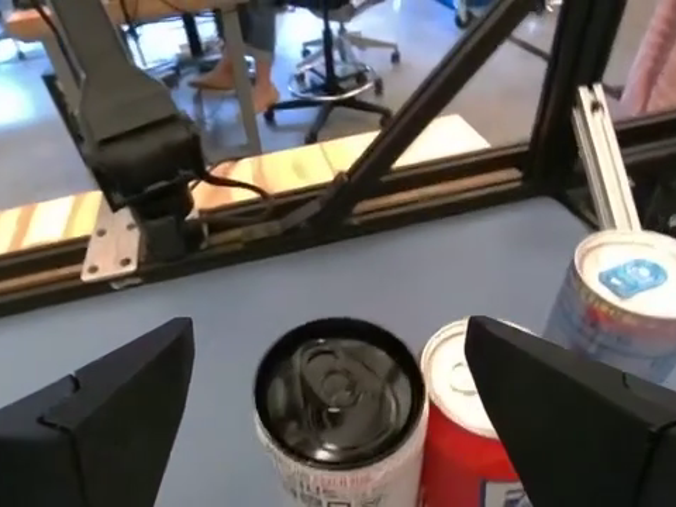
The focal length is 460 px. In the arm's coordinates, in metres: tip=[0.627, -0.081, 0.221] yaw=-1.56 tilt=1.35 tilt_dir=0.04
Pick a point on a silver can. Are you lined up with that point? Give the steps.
Silver can: at (341, 409)
Going straight down, the gripper lands at: (343, 439)
Error right in the image ≈ 0.000 m
Error up in the image ≈ 0.009 m
Image right, in the arm's axes = (cos(yaw), sin(yaw)) = (cos(-1.56), sin(-1.56)) = (0.011, -1.000)
Image up, in the arm's axes = (-sin(yaw), cos(yaw)) = (1.000, 0.011)
Move = error right * image right + error up * image up = 0.000 * (0.011, -1.000) + 0.009 * (1.000, 0.011) = (0.009, 0.000) m
New position = tip + move = (0.627, -0.081) + (0.009, 0.000) = (0.636, -0.081) m
Distance to move = sqrt(0.009^2 + 0.000^2) = 0.009 m
Lined up (within 0.02 m)? 0.009 < 0.02, so yes
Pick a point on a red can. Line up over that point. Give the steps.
Red can: at (468, 421)
Going straight down, the gripper lands at: (343, 439)
Error right in the image ≈ 0.043 m
Error up in the image ≈ 0.022 m
Image right, in the arm's axes = (cos(yaw), sin(yaw)) = (cos(-1.56), sin(-1.56)) = (0.011, -1.000)
Image up, in the arm's axes = (-sin(yaw), cos(yaw)) = (1.000, 0.011)
Move = error right * image right + error up * image up = 0.043 * (0.011, -1.000) + 0.022 * (1.000, 0.011) = (0.022, -0.043) m
New position = tip + move = (0.627, -0.081) + (0.022, -0.043) = (0.649, -0.124) m
Distance to move = sqrt(0.022^2 + (-0.043)^2) = 0.048 m
Lined up before moving (within 0.02 m)? 0.048 >= 0.02, so no
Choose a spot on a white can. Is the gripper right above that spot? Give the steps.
White can: at (628, 304)
Going straight down, the gripper lands at: (343, 439)
Error right in the image ≈ 0.115 m
Error up in the image ≈ 0.055 m
Image right, in the arm's axes = (cos(yaw), sin(yaw)) = (cos(-1.56), sin(-1.56)) = (0.011, -1.000)
Image up, in the arm's axes = (-sin(yaw), cos(yaw)) = (1.000, 0.011)
Move = error right * image right + error up * image up = 0.115 * (0.011, -1.000) + 0.055 * (1.000, 0.011) = (0.056, -0.114) m
New position = tip + move = (0.627, -0.081) + (0.056, -0.114) = (0.683, -0.195) m
Distance to move = sqrt(0.056^2 + (-0.114)^2) = 0.127 m
Lined up (within 0.02 m)? 0.127 >= 0.02, so no
